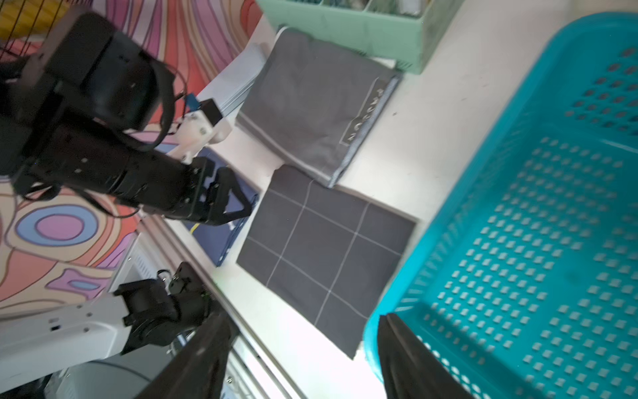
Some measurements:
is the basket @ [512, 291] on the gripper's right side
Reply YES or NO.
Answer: YES
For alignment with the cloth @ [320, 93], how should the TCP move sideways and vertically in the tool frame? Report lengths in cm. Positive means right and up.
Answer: 1.7, 6.6
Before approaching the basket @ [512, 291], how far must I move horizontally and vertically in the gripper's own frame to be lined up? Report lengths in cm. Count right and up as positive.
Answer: 23.0, -11.3
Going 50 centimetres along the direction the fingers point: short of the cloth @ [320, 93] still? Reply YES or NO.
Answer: NO
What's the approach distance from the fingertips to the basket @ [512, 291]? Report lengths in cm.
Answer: 12.2
